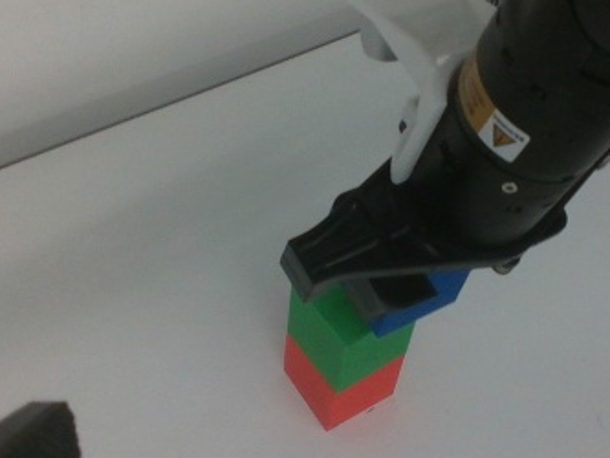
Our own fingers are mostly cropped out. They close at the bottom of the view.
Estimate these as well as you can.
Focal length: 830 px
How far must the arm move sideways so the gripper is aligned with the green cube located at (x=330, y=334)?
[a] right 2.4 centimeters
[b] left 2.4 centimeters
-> [b]
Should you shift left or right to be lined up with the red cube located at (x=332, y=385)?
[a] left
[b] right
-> [a]
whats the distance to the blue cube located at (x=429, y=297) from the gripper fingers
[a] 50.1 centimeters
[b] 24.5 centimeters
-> [b]
